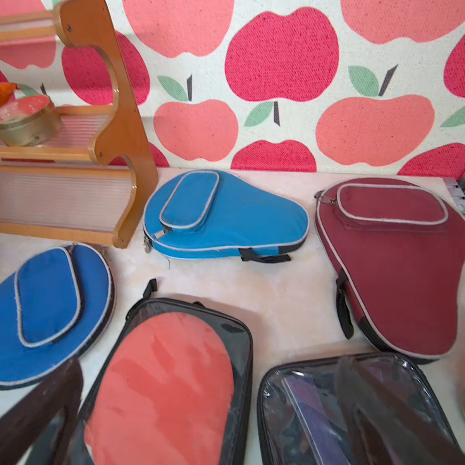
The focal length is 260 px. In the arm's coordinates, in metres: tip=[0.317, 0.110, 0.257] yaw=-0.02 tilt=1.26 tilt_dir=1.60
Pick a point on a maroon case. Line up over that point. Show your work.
Maroon case: at (394, 235)
Where the gripper would land: (235, 454)
Error right in the image ≈ 0.240 m
Error up in the image ≈ 0.223 m
Image right, in the arm's axes = (cos(yaw), sin(yaw)) = (cos(-0.02), sin(-0.02)) = (1.000, -0.020)
Image up, in the arm's axes = (-sin(yaw), cos(yaw)) = (0.020, 1.000)
Move = error right × image right + error up × image up = 0.240 × (1.000, -0.020) + 0.223 × (0.020, 1.000) = (0.244, 0.218) m
New position = tip + move = (0.317, 0.110) + (0.244, 0.218) = (0.561, 0.328) m
Distance to move = √(0.244² + 0.218²) = 0.327 m
Lined up before the move (within 0.02 m)? 0.327 ≥ 0.02, so no
